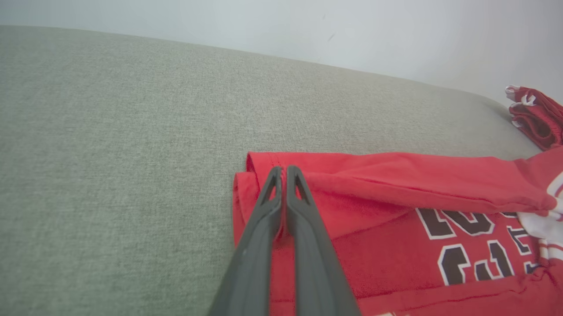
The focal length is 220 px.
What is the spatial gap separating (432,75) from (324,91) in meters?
0.539

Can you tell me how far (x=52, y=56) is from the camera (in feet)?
0.649

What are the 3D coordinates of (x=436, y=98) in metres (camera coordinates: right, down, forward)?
(0.268, -0.120, 0.364)

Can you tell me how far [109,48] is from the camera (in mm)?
228

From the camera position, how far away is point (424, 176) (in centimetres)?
18.2

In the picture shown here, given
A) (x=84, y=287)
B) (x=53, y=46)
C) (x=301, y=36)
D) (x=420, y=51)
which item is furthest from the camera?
(x=420, y=51)

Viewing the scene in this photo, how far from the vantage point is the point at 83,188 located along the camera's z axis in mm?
124

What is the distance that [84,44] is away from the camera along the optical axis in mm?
223

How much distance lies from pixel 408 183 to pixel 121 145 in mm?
214

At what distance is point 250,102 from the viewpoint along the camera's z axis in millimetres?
211

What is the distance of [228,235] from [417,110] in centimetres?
30.8

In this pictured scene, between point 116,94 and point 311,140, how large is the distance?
0.175 m

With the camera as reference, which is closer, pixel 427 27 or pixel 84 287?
pixel 84 287

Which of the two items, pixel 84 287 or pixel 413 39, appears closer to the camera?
pixel 84 287

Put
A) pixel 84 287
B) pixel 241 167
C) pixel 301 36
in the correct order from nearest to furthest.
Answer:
1. pixel 84 287
2. pixel 241 167
3. pixel 301 36

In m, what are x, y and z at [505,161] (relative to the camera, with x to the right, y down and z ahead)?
(0.276, -0.007, 0.253)

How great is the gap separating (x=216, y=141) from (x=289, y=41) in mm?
399

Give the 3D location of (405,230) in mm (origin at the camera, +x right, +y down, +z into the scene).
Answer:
(96, 49, 164)

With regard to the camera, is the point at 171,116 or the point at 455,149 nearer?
the point at 171,116

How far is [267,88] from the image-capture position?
236 mm

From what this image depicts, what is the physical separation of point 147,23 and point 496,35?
858 mm

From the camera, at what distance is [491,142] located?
0.992 ft

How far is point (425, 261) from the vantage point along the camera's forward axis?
15.2 centimetres
